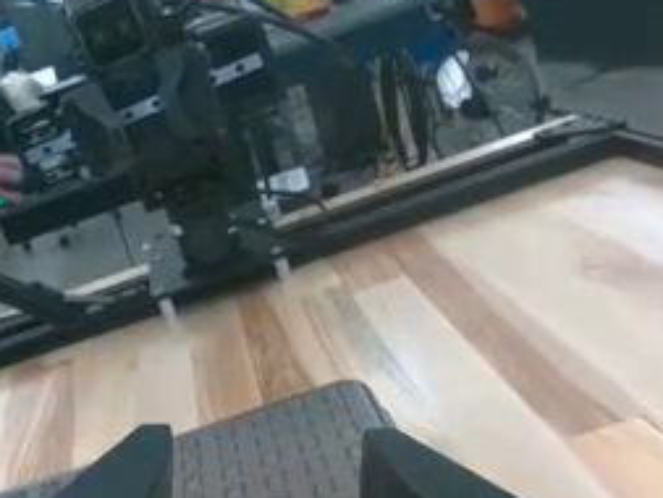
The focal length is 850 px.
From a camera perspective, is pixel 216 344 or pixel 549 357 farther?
pixel 216 344

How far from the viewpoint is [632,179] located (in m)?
0.72

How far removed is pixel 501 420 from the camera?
1.429 feet

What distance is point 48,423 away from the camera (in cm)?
58.6

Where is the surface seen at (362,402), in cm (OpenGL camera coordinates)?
(1.2, -6.6, -37.1)

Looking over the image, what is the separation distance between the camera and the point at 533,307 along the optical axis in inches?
21.39

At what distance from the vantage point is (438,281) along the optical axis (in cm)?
62.7

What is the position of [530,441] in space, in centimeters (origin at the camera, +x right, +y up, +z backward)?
(9.1, -9.1, -41.4)

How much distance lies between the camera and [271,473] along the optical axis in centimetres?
33.3

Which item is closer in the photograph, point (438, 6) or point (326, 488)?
point (326, 488)

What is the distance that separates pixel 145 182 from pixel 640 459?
469mm

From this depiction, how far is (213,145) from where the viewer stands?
0.72m

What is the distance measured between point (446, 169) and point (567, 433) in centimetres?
48.2

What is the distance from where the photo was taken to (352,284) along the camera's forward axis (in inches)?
26.45

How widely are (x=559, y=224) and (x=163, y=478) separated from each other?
0.61m

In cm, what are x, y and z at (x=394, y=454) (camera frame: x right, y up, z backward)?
(0.7, -2.3, -9.7)

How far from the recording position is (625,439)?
15.74 inches

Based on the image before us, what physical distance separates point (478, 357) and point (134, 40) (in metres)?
0.31

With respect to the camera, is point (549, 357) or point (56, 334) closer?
point (549, 357)

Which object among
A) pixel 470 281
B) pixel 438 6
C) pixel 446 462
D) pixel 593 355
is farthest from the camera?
pixel 438 6

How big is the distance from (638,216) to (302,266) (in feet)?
0.88

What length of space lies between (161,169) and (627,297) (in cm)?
37.9

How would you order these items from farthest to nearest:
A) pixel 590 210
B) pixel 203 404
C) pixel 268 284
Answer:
1. pixel 268 284
2. pixel 590 210
3. pixel 203 404
